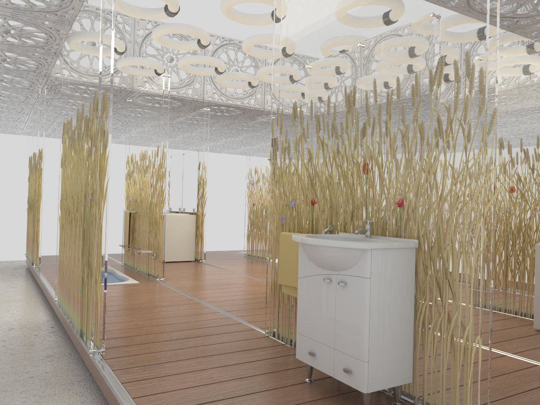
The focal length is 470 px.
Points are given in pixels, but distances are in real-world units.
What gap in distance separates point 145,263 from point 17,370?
314 cm

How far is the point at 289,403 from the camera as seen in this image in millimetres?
2331

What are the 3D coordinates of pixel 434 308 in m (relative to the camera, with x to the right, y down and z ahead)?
(0.78, 0.50, 2.22)

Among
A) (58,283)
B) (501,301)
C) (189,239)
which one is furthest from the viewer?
(189,239)

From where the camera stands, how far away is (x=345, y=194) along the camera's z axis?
2.80m

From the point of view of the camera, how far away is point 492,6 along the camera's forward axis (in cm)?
208

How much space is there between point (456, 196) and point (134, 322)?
2.78 m

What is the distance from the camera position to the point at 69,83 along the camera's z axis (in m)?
4.05

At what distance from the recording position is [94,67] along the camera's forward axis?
3.10m

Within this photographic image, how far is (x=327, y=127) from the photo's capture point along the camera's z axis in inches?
117

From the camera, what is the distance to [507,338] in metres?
3.66

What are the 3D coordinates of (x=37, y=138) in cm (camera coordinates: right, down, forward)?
(-335, -92, 672)

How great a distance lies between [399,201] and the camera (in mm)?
2425

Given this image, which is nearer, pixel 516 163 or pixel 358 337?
pixel 358 337

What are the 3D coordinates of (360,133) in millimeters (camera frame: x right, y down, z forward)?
(524, -399, 2692)

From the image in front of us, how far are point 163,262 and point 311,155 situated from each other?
3.36m

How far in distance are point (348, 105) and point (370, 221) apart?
737mm

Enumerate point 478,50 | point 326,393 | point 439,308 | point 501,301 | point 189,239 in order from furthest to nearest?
point 189,239 > point 501,301 > point 326,393 > point 439,308 > point 478,50

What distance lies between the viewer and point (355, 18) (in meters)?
2.76

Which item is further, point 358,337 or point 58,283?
point 58,283

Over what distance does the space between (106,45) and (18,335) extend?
254 cm

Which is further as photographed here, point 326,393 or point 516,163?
point 516,163

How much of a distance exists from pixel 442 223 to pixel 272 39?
4.20 meters
